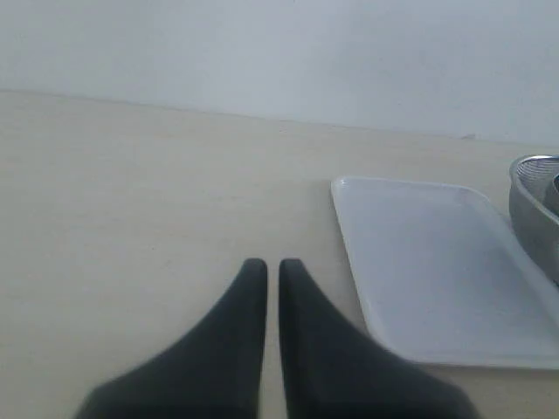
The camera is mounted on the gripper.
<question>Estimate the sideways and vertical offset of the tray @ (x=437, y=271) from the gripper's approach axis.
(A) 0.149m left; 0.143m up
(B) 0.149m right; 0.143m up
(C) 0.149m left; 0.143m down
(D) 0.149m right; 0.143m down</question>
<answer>(D) 0.149m right; 0.143m down</answer>
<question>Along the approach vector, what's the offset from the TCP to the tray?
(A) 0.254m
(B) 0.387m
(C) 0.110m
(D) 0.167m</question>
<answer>(A) 0.254m</answer>
